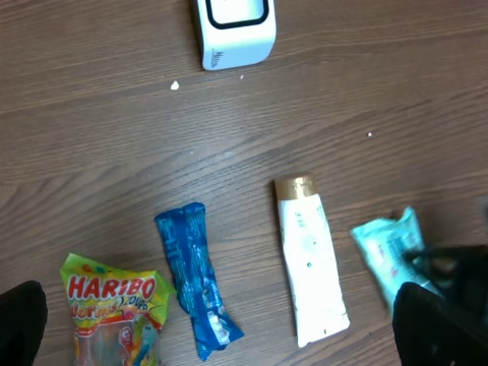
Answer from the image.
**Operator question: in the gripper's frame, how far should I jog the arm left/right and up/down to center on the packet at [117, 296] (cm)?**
Move the gripper 10.6 cm left and 19.5 cm down.

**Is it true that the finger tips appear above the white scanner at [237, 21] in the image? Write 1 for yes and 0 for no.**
0.

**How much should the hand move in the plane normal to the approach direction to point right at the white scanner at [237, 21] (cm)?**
Move 2.5 cm right and 7.3 cm up.

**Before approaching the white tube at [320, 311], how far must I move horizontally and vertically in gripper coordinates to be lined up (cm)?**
Move 13.3 cm right and 25.2 cm down.

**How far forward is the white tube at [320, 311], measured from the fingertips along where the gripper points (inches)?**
Something like 9.0 in.

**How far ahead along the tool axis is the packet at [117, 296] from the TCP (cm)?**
19.7 cm along the approach axis.

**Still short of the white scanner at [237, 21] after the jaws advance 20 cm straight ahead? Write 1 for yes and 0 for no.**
1

